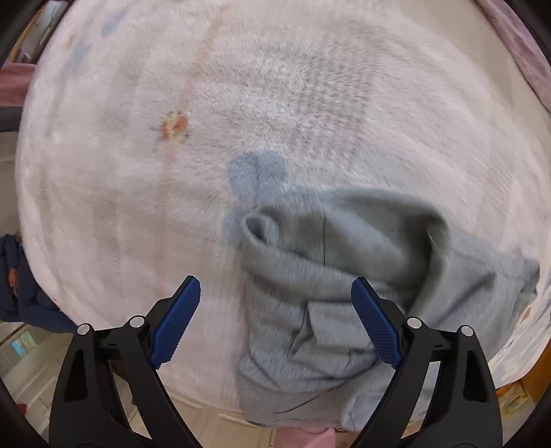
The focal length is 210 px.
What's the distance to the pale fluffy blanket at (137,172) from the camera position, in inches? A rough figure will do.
6 inches

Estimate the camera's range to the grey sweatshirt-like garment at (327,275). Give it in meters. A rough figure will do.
0.15 meters

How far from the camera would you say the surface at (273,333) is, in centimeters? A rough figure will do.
17 centimeters

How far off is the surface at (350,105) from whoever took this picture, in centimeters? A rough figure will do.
13 centimeters

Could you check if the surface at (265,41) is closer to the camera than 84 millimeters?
no

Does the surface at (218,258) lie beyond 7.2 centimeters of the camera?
yes

